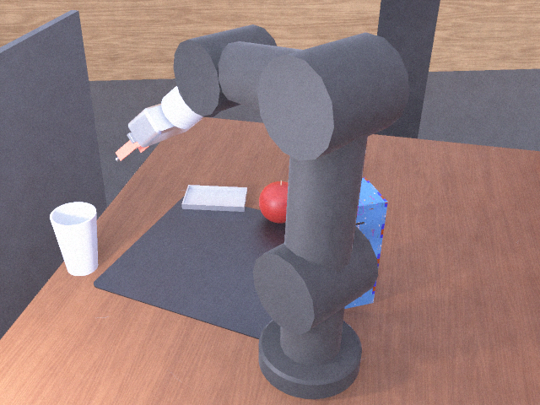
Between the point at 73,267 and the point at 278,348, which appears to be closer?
the point at 278,348

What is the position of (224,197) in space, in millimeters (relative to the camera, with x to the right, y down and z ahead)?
(-92, -11, 1232)

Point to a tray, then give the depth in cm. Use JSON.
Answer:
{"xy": [215, 198], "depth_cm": 122.6}

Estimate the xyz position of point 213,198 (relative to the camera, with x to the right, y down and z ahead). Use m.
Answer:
(-0.116, -0.008, 1.226)

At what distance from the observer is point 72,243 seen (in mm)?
972

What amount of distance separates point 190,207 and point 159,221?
71 mm

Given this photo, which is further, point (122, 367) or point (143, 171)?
point (143, 171)

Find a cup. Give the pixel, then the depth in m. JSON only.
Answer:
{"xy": [77, 236], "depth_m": 0.965}

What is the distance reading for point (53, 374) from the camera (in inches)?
32.86

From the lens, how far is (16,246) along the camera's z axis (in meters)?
1.364

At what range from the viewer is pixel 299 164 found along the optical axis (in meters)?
0.663

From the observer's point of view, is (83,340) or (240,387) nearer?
(240,387)

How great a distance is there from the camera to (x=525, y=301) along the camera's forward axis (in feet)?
3.228

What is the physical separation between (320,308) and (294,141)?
21.1cm

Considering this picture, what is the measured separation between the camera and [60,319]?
927mm

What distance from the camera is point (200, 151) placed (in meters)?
1.413

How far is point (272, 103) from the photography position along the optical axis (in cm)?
63.3

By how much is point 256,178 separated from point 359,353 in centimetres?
56.6

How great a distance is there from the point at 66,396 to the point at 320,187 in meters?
0.448
